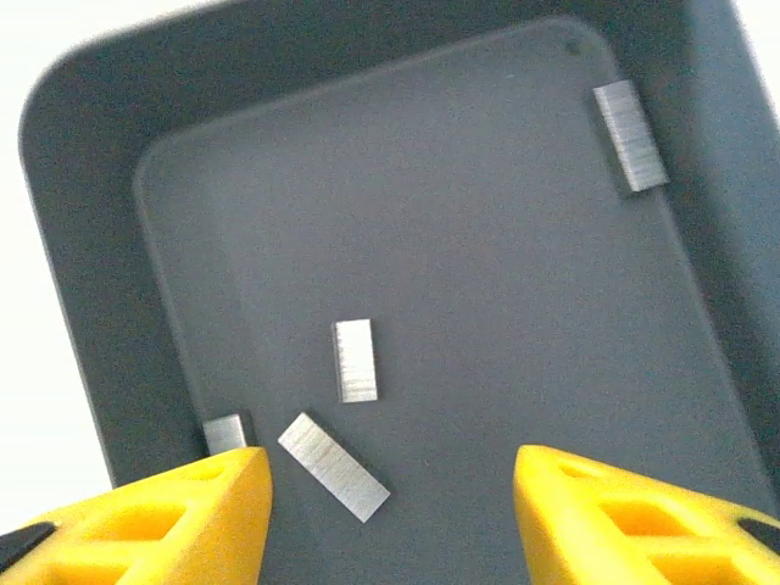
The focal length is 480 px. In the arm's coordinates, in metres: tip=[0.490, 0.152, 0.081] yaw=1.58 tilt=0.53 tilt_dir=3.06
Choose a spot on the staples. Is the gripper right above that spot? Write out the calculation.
Staples: pixel (356, 360)
Where the gripper would land: (380, 417)
Error right in the image ≈ -0.008 m
Error up in the image ≈ 0.019 m
Image right, in the arm's axes = (cos(yaw), sin(yaw)) = (cos(1.58), sin(1.58)) = (-0.009, 1.000)
Image up, in the arm's axes = (-sin(yaw), cos(yaw)) = (-1.000, -0.009)
Move = error right · image right + error up · image up = -0.008 · (-0.009, 1.000) + 0.019 · (-1.000, -0.009) = (-0.019, -0.008) m
New position = tip + move = (0.490, 0.152) + (-0.019, -0.008) = (0.471, 0.144) m
Length of the move = √((-0.019)² + (-0.008)²) = 0.021 m
Lined up (within 0.02 m)? 0.021 ≥ 0.02, so no
